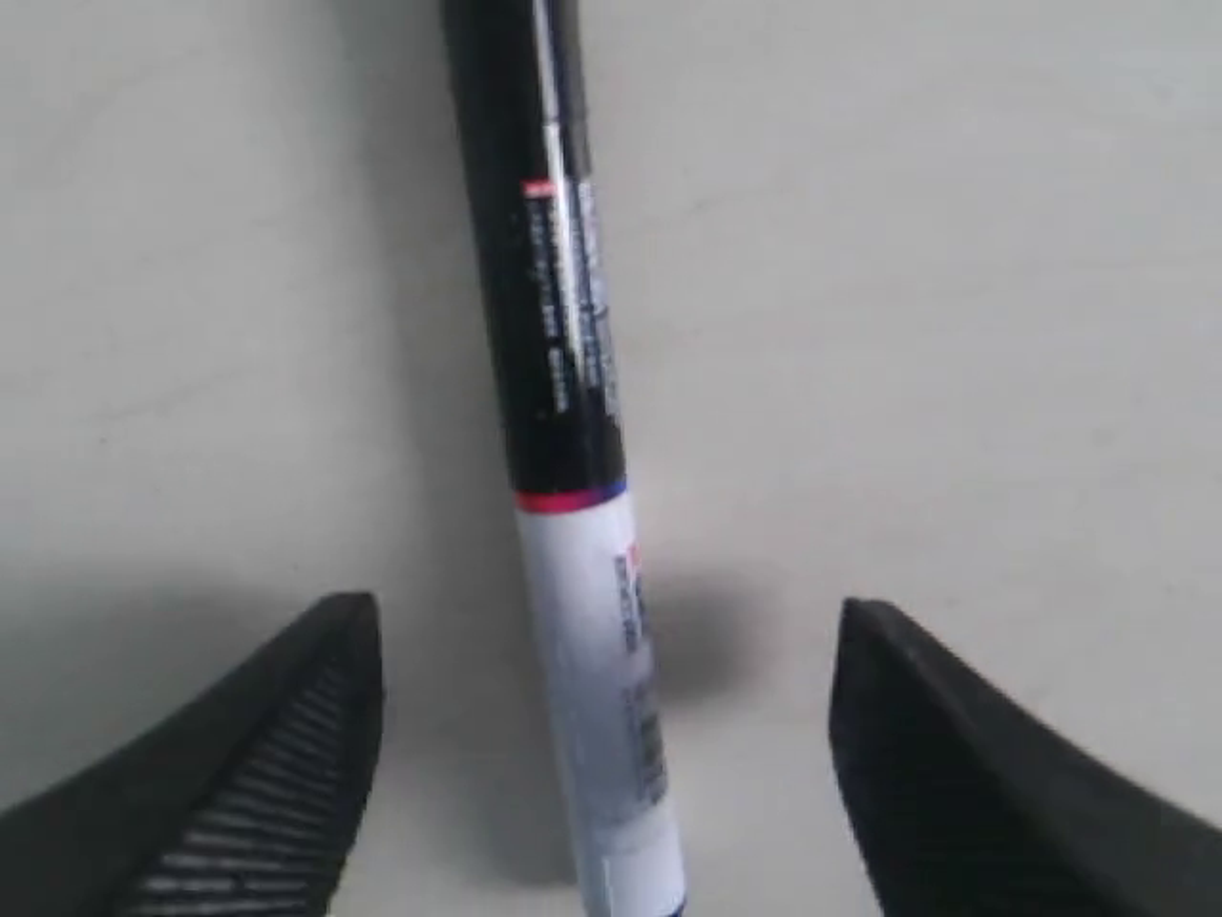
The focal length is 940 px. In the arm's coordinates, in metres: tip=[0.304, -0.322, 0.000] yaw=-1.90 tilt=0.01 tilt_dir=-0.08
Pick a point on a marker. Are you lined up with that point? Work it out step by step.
Marker: pixel (573, 478)
Spot straight below the gripper: (620, 666)
Gap right in the picture ≈ -0.006 m
Gap up in the picture ≈ 0.026 m
Picture right, in the arm's axes = (cos(yaw), sin(yaw)) = (cos(-1.90), sin(-1.90)) = (-0.323, -0.946)
Picture up, in the arm's axes = (-sin(yaw), cos(yaw)) = (0.946, -0.323)
Move = gap right × picture right + gap up × picture up = -0.006 × (-0.323, -0.946) + 0.026 × (0.946, -0.323) = (0.027, -0.003) m
Goal = tip + move = (0.304, -0.322) + (0.027, -0.003) = (0.331, -0.325) m
Distance to move = √(0.027² + (-0.003)²) = 0.027 m
Lined up (within 0.02 m)? 0.027 ≥ 0.02, so no
